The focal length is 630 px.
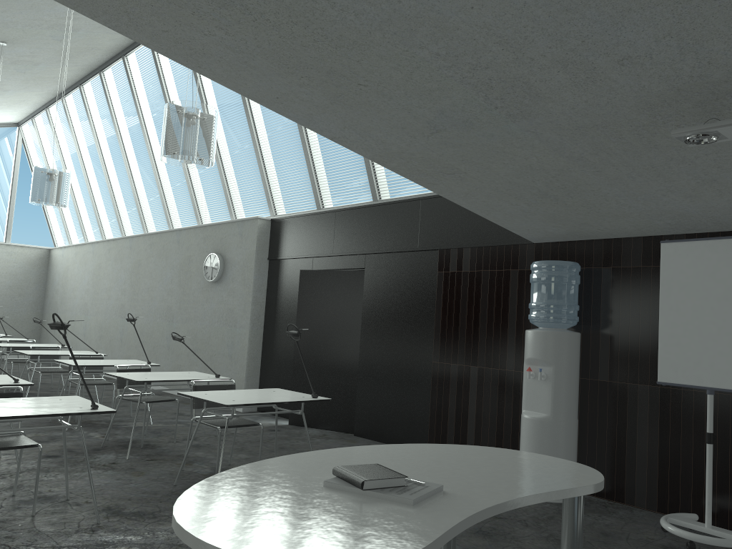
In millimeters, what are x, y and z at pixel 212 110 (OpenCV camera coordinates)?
(-1023, -1095, 4230)

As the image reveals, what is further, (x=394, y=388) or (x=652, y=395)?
(x=394, y=388)

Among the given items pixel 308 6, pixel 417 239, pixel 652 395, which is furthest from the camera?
pixel 417 239

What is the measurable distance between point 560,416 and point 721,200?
1.86 metres

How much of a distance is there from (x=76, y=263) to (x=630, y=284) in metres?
11.6

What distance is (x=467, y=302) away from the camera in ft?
19.3

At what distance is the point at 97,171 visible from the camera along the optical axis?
1217 centimetres

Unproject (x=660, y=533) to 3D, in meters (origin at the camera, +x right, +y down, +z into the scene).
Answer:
(1.88, 1.66, 4.06)

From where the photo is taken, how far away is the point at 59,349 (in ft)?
27.5

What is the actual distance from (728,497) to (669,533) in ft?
1.65

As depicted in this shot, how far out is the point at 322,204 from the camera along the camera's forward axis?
7685mm

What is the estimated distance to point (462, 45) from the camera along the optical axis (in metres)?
2.67

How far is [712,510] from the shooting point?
4.26 meters

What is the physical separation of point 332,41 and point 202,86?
663 cm

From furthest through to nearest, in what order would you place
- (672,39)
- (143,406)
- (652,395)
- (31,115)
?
(31,115), (143,406), (652,395), (672,39)

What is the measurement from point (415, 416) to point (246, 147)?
14.2 ft

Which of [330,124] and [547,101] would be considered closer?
[547,101]

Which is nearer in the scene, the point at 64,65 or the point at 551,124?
the point at 551,124

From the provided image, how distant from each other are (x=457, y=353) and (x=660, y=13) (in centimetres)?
402

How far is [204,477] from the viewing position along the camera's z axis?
15.9ft

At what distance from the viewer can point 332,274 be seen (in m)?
7.26

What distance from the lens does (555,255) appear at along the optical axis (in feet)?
17.3

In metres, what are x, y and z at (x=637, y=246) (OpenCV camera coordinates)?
(2.05, -0.21, 4.77)
